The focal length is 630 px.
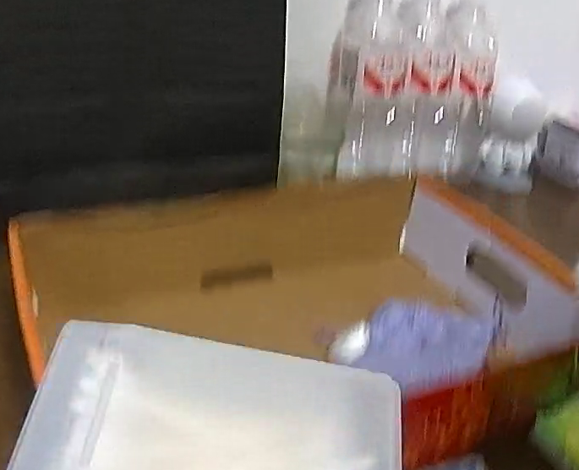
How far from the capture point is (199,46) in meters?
0.506

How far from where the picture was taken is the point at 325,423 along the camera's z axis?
0.415 feet

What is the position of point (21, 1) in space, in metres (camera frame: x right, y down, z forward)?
(-0.199, -0.188, 0.436)

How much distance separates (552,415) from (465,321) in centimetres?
10.1

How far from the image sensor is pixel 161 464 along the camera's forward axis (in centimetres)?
11.2

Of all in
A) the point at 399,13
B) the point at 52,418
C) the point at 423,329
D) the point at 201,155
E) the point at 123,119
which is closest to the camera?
the point at 52,418

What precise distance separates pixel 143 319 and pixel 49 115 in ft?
0.616

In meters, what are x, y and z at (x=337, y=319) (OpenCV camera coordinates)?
(0.035, 0.060, 0.454)

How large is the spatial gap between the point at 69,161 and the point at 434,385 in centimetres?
35.7

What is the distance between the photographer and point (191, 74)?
51.4 cm

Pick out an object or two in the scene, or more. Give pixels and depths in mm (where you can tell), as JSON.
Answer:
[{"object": "clear water bottles", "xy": [417, 85]}, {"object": "black paper bag", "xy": [128, 35], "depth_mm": 483}, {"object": "open red-and-orange cardboard box", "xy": [484, 263], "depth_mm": 467}]

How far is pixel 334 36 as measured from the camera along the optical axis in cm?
67.4

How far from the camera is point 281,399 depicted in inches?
5.08

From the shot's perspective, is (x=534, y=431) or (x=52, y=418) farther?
(x=534, y=431)

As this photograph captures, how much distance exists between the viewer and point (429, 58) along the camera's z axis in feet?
2.180

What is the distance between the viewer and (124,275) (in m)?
0.444

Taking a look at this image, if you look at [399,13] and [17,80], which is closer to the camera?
[17,80]

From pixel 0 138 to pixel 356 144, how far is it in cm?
37.4
